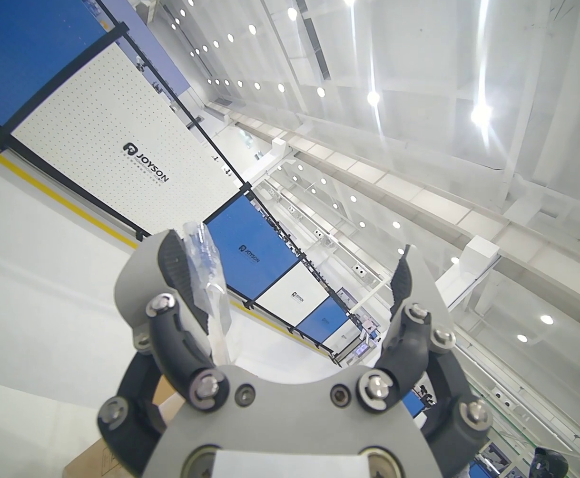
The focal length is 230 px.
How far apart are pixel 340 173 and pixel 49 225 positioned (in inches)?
483.48

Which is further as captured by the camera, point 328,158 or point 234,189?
point 328,158

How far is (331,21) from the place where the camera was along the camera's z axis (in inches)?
299.92

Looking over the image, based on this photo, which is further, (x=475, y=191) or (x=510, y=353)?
(x=510, y=353)

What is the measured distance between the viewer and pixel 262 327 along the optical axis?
3.227 metres

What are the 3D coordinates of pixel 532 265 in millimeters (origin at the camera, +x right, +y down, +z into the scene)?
(6803, 754, 5798)

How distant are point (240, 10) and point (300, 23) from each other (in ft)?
13.526

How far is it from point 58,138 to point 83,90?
38.8 cm

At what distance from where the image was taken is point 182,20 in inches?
515.76

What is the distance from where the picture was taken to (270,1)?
8.609 m

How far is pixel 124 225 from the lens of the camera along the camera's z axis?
211.7cm

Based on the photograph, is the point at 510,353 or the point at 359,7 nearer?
the point at 359,7

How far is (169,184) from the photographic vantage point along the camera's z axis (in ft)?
6.642

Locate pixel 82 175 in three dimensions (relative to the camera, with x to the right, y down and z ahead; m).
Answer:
(-1.616, -0.497, 1.711)

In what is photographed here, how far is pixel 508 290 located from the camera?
795.4 centimetres

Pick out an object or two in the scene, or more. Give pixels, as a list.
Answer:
- crumpled clear plastic bag [204, 265]

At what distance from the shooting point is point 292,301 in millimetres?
3737

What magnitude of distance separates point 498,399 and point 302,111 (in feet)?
55.747
